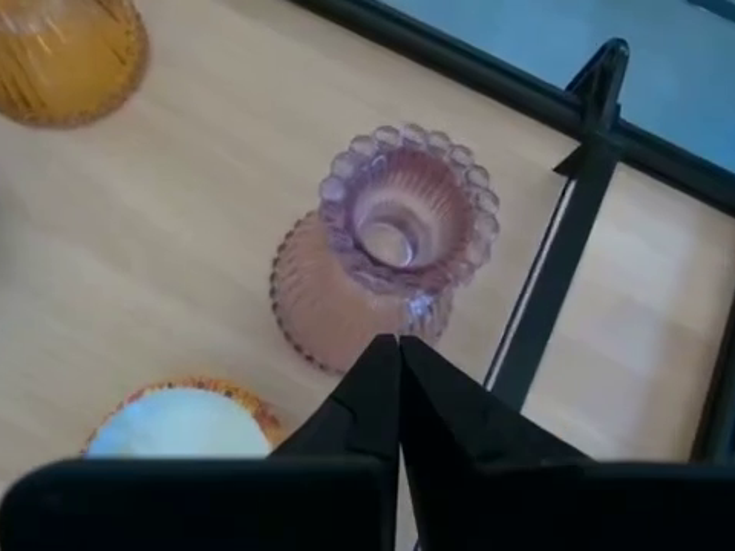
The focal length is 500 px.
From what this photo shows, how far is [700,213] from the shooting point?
0.391 metres

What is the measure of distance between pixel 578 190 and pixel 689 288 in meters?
0.260

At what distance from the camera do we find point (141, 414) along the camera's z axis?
14.5cm

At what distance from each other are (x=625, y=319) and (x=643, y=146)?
135mm

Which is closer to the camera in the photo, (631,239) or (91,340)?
(91,340)

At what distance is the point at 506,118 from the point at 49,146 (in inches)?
12.28

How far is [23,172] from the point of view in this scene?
7.36 inches

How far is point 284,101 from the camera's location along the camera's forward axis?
0.208 metres

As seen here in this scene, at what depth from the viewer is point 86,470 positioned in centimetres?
3.4

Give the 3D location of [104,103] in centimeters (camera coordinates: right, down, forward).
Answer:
(-10.3, -6.7, 19.1)

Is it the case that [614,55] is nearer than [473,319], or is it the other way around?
[473,319]

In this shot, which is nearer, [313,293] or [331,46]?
[313,293]

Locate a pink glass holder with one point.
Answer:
(386, 251)

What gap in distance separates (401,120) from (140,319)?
5.23 inches

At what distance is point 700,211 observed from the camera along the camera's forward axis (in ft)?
1.284

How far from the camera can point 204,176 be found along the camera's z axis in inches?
7.77

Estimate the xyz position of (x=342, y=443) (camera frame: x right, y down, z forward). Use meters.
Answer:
(-0.003, 0.021, 0.062)

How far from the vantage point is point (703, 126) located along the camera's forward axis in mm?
1438
